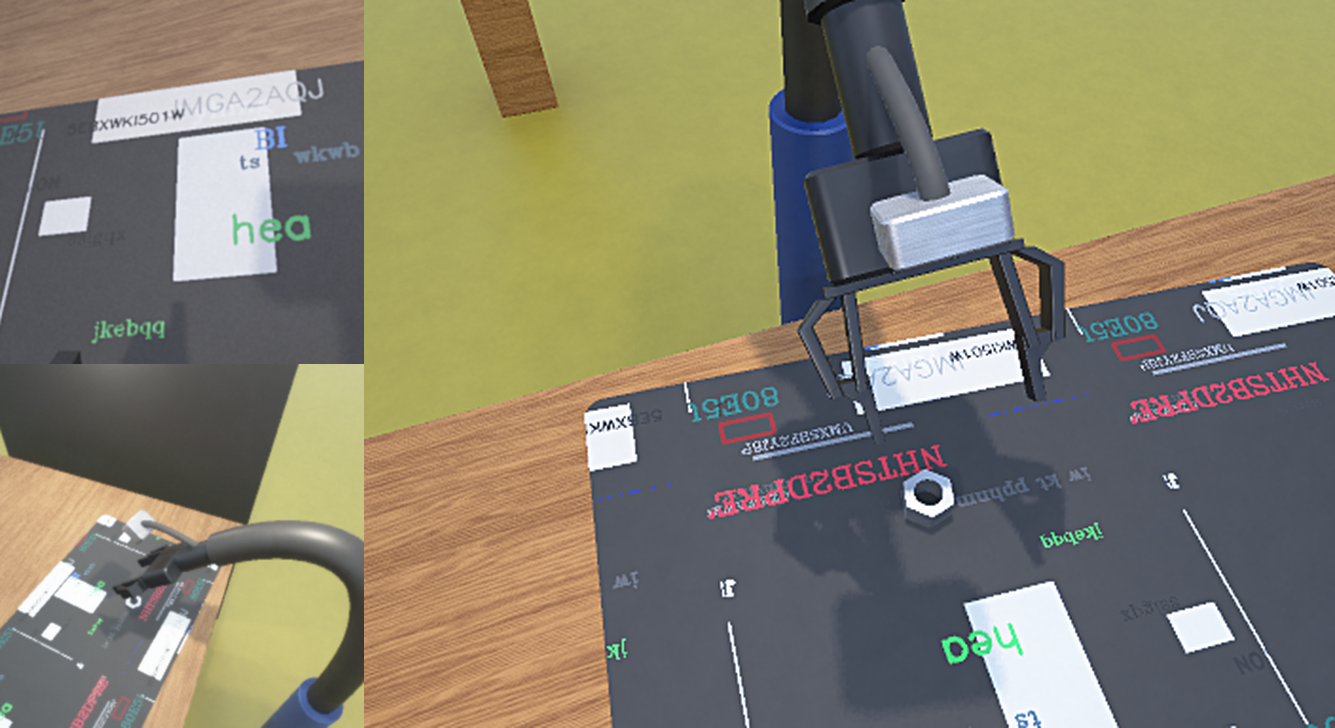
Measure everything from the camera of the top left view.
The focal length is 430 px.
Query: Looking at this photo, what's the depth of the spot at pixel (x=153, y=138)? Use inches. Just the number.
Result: 12
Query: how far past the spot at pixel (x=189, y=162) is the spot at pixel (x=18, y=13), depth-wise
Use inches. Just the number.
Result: 6
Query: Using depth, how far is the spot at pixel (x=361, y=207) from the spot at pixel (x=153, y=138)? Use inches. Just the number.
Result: 6
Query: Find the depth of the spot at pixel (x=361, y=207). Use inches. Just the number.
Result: 10
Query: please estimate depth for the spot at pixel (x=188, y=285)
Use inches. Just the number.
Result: 10
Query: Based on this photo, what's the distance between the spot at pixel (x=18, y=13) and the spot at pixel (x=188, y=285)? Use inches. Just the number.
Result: 13
